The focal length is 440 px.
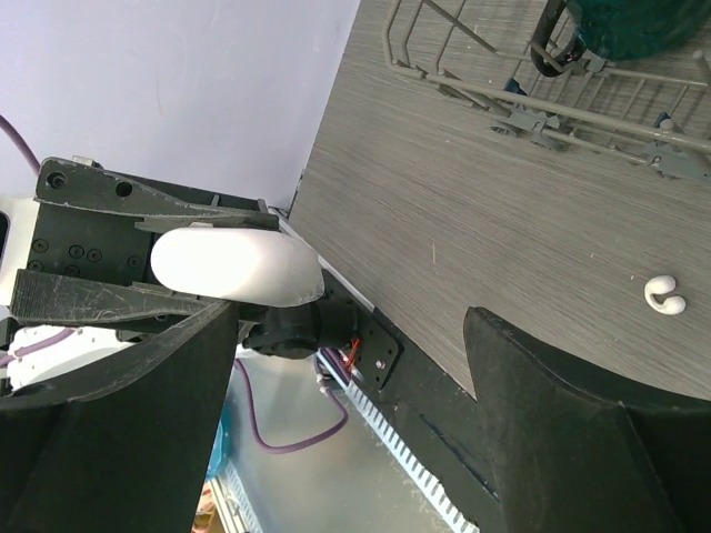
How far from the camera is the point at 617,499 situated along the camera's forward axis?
0.218 feet

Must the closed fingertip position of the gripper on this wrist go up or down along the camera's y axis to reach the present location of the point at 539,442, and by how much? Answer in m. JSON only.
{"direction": "down", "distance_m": 0.019}

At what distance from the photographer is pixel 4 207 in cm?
20.7

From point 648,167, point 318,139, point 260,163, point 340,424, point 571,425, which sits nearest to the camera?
point 571,425

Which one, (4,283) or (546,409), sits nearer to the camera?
(546,409)

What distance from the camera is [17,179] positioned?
0.567 metres

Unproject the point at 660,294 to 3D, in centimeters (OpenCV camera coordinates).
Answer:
(21.9, 2.1, 31.1)

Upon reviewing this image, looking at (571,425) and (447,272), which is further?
(447,272)

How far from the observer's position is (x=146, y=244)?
0.703ft

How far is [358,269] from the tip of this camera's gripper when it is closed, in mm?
433

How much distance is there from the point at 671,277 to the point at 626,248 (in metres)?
0.039

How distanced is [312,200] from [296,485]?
43.7 centimetres

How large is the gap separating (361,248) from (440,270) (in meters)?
0.139

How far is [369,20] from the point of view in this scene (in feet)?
1.990

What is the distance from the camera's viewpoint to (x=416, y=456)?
0.476 m

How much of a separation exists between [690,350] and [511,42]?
0.316 meters

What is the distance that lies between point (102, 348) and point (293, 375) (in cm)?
35.0

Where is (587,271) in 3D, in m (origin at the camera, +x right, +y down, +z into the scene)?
(0.188, 0.004, 0.354)

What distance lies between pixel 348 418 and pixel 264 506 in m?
0.292

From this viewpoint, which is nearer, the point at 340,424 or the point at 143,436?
the point at 143,436

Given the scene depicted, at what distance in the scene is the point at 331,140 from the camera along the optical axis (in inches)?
25.68

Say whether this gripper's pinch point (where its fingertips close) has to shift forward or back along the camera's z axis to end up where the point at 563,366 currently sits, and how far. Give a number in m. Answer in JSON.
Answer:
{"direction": "back", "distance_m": 0.058}

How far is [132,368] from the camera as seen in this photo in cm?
8.9

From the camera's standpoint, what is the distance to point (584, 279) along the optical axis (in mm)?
355

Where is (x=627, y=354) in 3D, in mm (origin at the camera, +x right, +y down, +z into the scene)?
(205, 67, 327)

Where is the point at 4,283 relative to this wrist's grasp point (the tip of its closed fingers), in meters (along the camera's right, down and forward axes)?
(-0.162, -0.010, 0.052)

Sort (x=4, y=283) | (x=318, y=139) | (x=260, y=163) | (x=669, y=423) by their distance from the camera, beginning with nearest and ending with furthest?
(x=669, y=423), (x=4, y=283), (x=318, y=139), (x=260, y=163)
